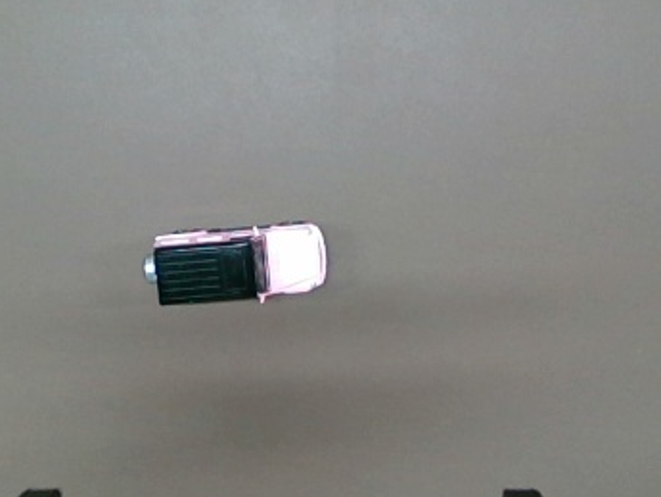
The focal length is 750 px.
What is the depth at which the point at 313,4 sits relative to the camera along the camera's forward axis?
54.8 cm

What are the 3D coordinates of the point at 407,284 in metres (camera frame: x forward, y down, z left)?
(0.583, 0.028, -0.060)

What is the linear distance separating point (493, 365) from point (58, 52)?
0.41 meters

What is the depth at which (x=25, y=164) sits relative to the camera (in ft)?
1.83

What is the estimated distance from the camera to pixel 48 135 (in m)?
0.56

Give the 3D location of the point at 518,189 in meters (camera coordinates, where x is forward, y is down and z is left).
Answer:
(0.575, -0.046, -0.146)

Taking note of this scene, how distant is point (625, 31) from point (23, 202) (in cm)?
47.7

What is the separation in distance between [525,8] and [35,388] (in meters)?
0.48

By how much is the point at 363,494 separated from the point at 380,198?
0.785 ft

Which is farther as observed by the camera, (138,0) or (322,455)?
(322,455)

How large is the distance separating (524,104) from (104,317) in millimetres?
363

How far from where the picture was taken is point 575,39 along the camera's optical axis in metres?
0.56

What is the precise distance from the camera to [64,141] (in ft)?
1.83

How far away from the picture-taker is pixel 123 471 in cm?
59.7

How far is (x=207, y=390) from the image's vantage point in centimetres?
59.0

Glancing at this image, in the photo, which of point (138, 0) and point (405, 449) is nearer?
point (138, 0)

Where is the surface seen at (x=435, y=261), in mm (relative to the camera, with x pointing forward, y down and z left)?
(581, 10, -82)

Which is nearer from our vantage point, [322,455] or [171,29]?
[171,29]

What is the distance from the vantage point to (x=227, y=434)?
59.6cm

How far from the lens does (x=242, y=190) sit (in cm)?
56.8

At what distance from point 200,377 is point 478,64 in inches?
12.74
